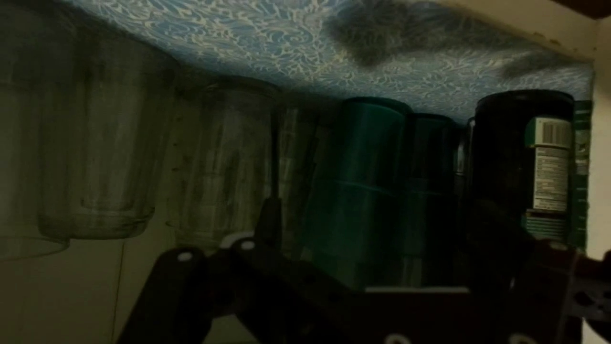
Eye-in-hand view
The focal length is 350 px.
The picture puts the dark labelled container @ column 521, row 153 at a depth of 25 centimeters.
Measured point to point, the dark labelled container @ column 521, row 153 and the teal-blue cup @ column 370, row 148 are 12 centimeters apart.
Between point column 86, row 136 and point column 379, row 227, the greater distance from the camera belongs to point column 379, row 227.
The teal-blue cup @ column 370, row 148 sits 32 centimeters from the camera.
